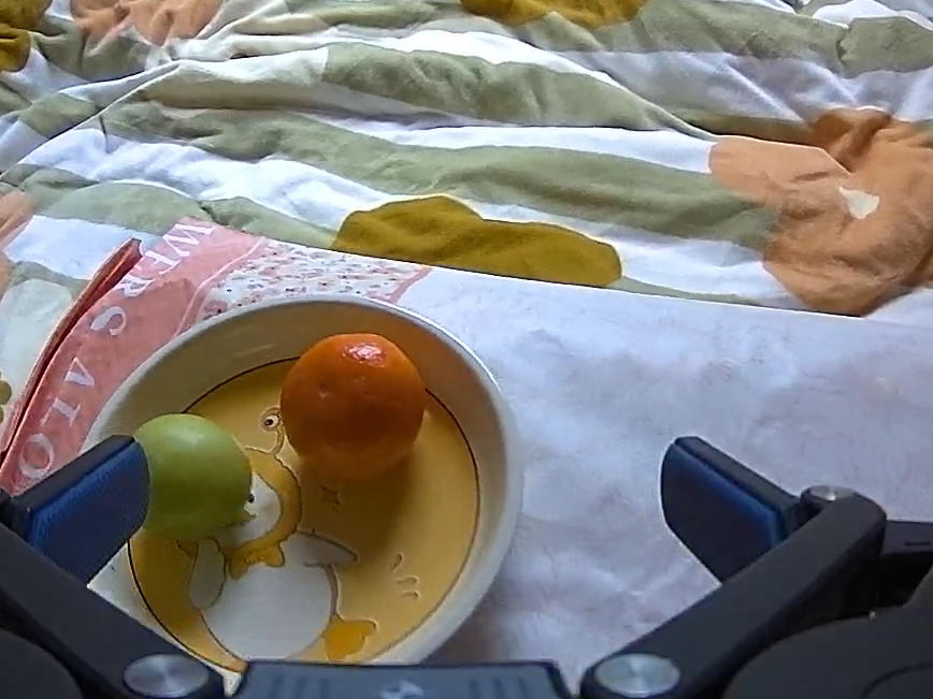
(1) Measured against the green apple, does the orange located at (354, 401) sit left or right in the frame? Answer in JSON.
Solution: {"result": "right"}
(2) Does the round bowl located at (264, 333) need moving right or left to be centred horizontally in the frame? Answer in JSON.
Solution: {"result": "right"}
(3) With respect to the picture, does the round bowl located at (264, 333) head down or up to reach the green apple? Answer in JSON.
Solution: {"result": "down"}
